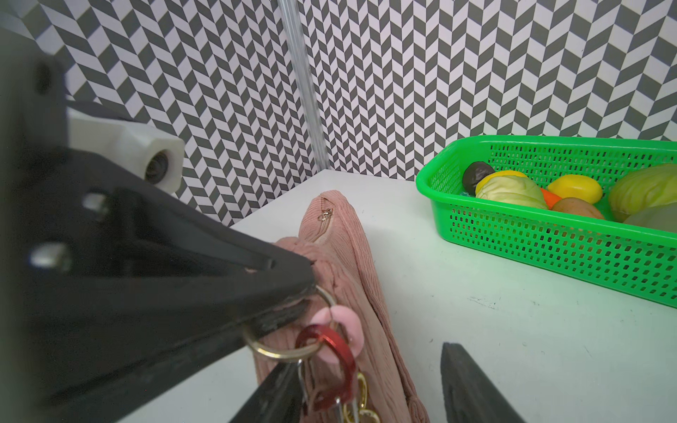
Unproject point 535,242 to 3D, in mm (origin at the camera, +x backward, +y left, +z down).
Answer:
(-282, -221, 27)

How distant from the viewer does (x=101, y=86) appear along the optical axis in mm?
361

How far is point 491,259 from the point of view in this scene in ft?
1.087

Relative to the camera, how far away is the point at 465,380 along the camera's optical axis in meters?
0.070

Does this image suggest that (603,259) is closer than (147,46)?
Yes

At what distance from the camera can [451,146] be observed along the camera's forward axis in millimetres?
449

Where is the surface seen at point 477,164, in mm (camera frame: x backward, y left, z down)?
(-434, -233, -92)

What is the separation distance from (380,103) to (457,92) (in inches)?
6.71

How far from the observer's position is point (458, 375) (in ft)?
0.242

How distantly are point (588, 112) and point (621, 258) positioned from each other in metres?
0.259

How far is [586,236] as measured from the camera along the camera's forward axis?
245mm

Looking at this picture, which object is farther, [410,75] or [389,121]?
[389,121]

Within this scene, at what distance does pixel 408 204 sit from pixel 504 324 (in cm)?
27.9

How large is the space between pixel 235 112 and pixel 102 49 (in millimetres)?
208

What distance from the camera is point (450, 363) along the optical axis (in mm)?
80

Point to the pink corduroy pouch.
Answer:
(345,252)

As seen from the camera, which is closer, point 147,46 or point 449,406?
point 449,406

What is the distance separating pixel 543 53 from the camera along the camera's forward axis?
1.223 ft

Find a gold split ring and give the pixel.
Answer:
[272, 354]
